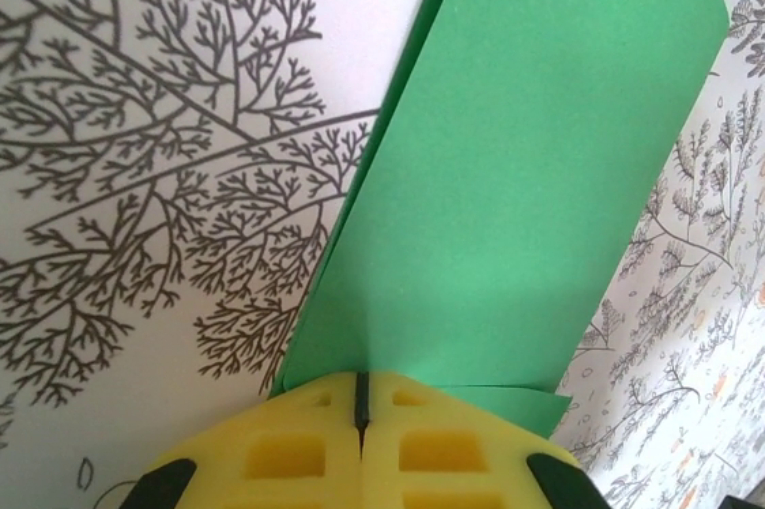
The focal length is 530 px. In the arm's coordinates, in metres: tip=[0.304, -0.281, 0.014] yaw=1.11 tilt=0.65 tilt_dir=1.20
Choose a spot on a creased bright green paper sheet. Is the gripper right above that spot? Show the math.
Creased bright green paper sheet: pixel (571, 46)
Going straight down, the gripper lands at: (354, 391)
Offset right in the image ≈ 0.049 m
Offset up in the image ≈ 0.057 m
Image right, in the arm's axes = (cos(yaw), sin(yaw)) = (cos(1.11), sin(1.11)) = (0.445, 0.896)
Image up, in the arm's axes = (-sin(yaw), cos(yaw)) = (-0.896, 0.445)
Move = offset right × image right + offset up × image up = 0.049 × (0.445, 0.896) + 0.057 × (-0.896, 0.445) = (-0.029, 0.069) m
New position = tip + move = (0.304, -0.281) + (-0.029, 0.069) = (0.275, -0.212) m
Length of the move = √((-0.029)² + 0.069²) = 0.075 m
Lined up (within 0.02 m)? 0.075 ≥ 0.02, so no
